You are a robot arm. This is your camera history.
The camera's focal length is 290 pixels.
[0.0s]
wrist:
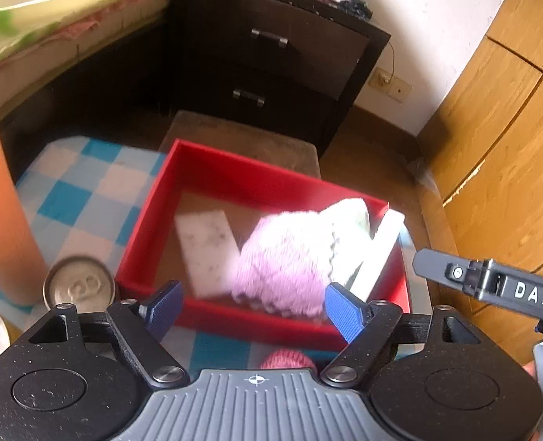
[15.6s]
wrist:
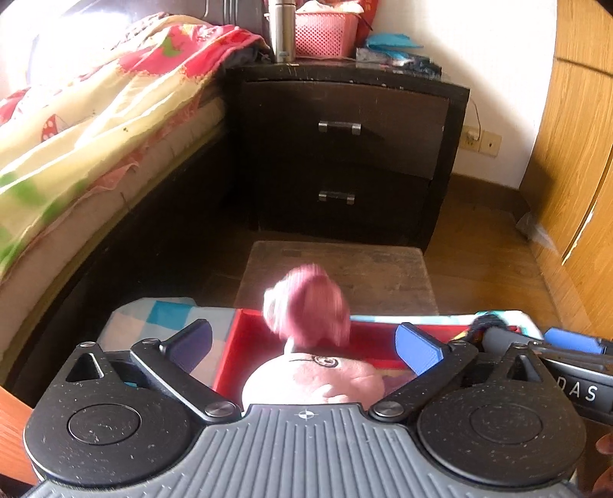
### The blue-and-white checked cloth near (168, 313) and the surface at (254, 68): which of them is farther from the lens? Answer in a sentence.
The surface at (254, 68) is further away.

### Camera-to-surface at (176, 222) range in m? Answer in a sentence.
I'd estimate 0.496 m.

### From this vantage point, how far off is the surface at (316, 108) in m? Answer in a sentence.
The depth is 0.538 m.

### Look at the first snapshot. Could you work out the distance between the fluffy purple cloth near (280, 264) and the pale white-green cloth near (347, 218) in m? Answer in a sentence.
It's about 0.091 m.

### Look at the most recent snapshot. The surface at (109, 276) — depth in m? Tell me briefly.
Looks like 0.337 m.

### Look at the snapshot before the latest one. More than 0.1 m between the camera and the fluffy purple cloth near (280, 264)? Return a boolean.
true

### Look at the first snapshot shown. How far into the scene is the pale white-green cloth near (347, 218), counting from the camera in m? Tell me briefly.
About 0.312 m.

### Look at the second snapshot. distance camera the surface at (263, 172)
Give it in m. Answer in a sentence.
I'd say 0.683 m.

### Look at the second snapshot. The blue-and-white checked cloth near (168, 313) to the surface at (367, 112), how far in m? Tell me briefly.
Close to 0.510 m.

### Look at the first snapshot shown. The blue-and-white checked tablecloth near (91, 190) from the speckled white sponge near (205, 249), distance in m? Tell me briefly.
approx 0.160 m

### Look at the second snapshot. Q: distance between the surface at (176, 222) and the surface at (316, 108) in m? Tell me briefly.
roughly 0.364 m

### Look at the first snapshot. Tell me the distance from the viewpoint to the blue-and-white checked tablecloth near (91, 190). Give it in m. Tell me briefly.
Somewhere near 0.301 m.

